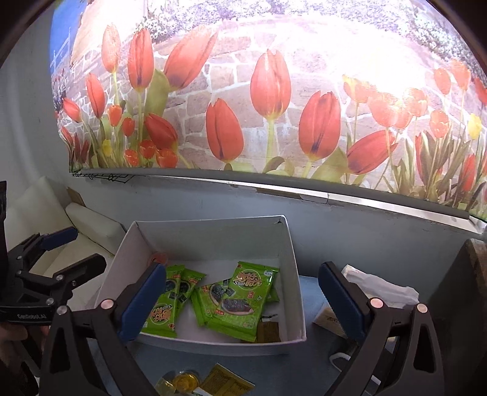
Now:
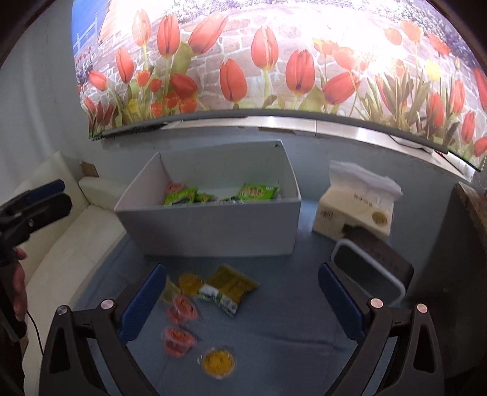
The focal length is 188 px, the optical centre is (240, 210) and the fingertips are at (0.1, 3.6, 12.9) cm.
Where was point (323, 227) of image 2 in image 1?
[326, 325]
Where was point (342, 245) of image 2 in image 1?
[341, 357]
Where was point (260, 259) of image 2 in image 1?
[255, 358]
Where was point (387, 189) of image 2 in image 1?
[405, 300]
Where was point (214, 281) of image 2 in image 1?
[208, 384]
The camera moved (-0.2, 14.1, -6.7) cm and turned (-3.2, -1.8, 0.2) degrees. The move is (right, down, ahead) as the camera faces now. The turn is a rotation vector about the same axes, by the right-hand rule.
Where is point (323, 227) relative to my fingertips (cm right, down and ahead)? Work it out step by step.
Same point in image 1: (326, 325)
Lens distortion: too large to triangulate
Estimated depth ~ 31.2 cm
Right of the camera ~ 14.9 cm
Down from the camera ~ 3.1 cm
From the fingertips = (right, down, depth) - fingertips = (14.9, 3.1, 31.2) - (0.1, 3.6, 12.9) = (14.8, -0.5, 18.3) cm
Between the fingers? no
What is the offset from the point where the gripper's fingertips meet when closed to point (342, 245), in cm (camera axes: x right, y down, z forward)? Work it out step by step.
Same point in image 1: (341, 357)
Lens distortion: too large to triangulate
Estimated depth ~ 24.2 cm
Right of the camera ~ 15.0 cm
Down from the camera ~ 5.2 cm
From the fingertips = (right, down, depth) - fingertips = (15.0, 5.2, 24.2) - (0.1, 3.6, 12.9) = (14.9, 1.6, 11.3) cm
Between the fingers? no
